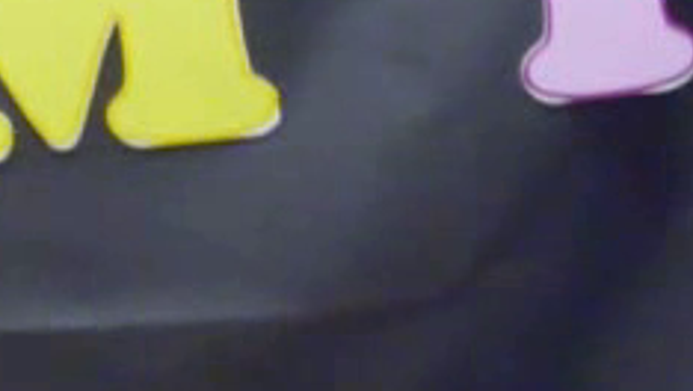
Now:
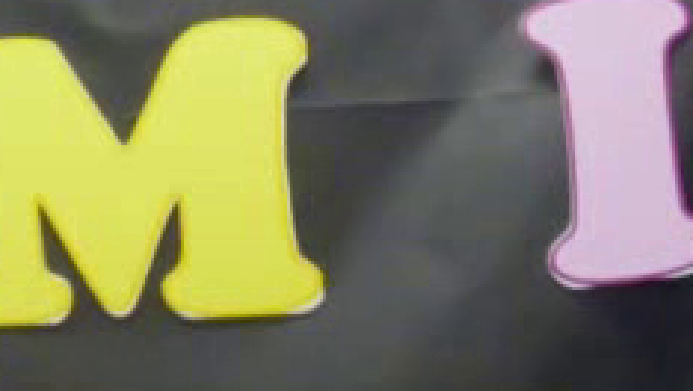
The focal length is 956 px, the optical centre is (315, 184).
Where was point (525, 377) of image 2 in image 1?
[500, 197]
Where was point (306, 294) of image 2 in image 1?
[261, 115]
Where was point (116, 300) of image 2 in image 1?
[59, 133]
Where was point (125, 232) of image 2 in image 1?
[64, 60]
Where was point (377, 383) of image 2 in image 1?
[342, 208]
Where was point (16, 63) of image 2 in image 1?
out of view
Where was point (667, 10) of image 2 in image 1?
out of view
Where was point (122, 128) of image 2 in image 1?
out of view
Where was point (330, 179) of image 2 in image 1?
out of view
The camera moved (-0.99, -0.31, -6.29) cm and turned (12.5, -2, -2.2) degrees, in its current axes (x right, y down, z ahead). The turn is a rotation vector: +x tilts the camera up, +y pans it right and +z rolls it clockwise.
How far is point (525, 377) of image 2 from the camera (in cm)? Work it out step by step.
Match in image 1: (500, 197)
Lens distortion: too large to triangulate
Depth ≈ 86.1 cm
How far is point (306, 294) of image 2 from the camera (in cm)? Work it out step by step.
Match in image 1: (261, 115)
Lens distortion: too large to triangulate
Depth ≈ 86.4 cm
